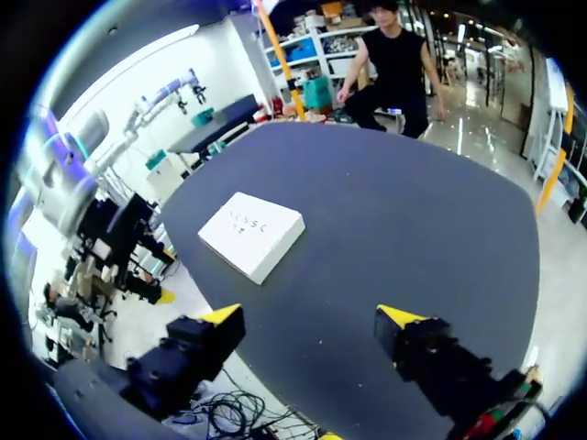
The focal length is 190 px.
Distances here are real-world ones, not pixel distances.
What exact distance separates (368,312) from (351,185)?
277 millimetres

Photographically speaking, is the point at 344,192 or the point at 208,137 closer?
the point at 344,192

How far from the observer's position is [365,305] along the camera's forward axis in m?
0.256

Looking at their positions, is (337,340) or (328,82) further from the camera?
(328,82)

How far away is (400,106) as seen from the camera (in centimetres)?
104.2

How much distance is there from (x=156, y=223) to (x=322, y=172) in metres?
1.828

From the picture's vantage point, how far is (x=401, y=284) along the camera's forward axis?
0.259 meters

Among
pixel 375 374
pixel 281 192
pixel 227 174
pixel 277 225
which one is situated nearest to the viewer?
pixel 375 374

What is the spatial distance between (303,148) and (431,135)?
88.55 inches

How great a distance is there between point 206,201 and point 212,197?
2.3cm

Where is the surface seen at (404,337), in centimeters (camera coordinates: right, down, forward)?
(4.5, 4.8, 7.2)

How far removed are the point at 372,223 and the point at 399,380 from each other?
0.270m

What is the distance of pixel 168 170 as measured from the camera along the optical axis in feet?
6.985

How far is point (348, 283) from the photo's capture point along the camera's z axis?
0.284 metres

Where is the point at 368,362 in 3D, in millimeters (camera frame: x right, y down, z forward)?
(82, 170, 206)

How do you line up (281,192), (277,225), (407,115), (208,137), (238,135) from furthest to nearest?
(238,135)
(208,137)
(407,115)
(281,192)
(277,225)

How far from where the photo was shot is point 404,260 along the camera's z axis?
0.280 metres

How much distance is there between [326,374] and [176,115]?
3.311 m

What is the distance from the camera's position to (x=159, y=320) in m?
1.194

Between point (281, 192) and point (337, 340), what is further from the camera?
point (281, 192)

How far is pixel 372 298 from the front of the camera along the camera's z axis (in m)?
0.260

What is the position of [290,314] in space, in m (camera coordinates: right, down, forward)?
(-0.025, 0.123, 0.276)

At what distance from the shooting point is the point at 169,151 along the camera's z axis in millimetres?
1629
